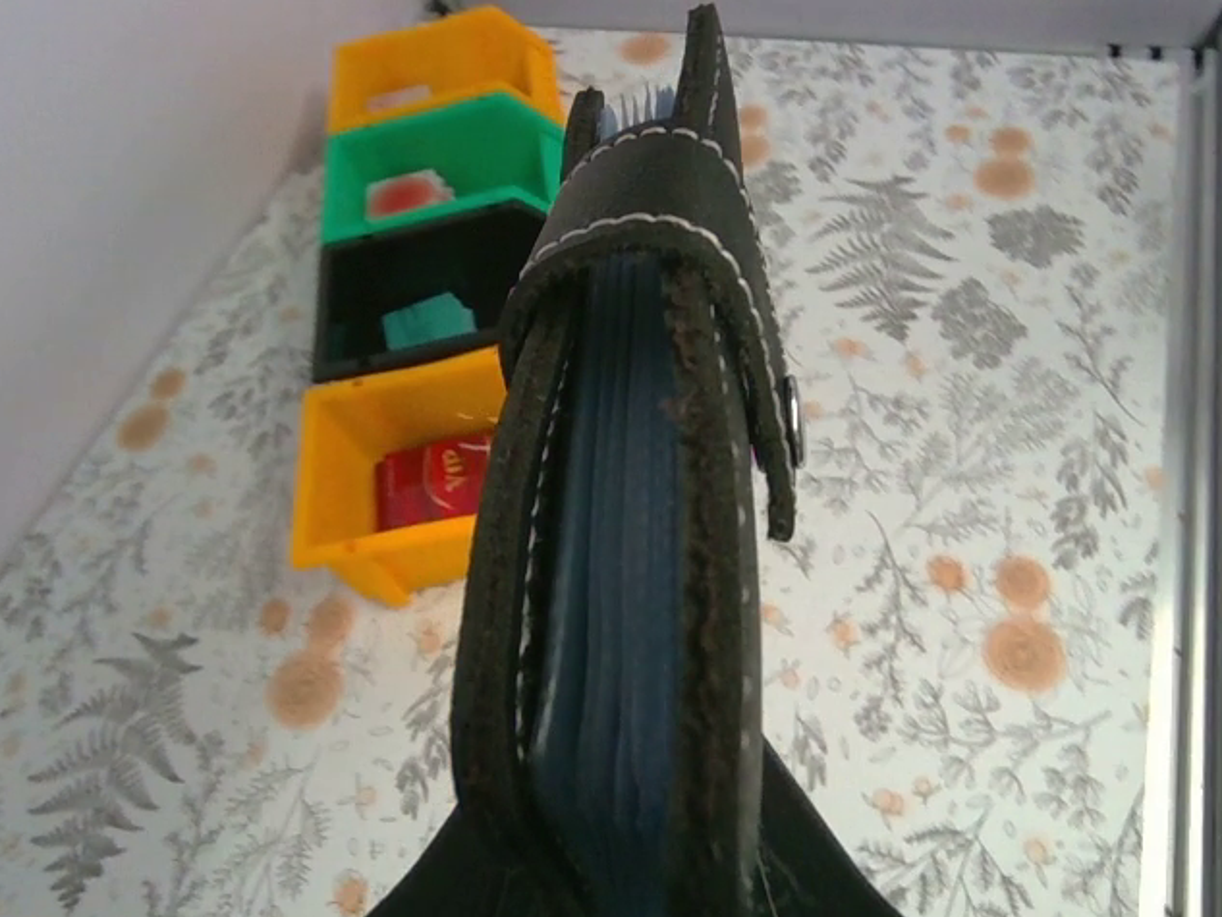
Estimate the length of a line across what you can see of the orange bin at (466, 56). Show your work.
Real size ≈ 18.3 cm
Edge pixels: (332, 73), (554, 64)
Size in pixels = sqrt((554 - 332)^2 + (73 - 64)^2) = 222 px
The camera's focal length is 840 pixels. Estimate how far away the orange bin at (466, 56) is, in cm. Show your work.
Depth = focal length * real size / size in pixels = 840 * 18.3 / 222 = 69.2 cm
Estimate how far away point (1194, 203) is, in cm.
56.9
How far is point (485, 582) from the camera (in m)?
0.064
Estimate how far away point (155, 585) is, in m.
0.545
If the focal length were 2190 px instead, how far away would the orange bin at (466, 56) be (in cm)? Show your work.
Depth = focal length * real size / size in pixels = 2190 * 18.3 / 222 = 180.5 cm
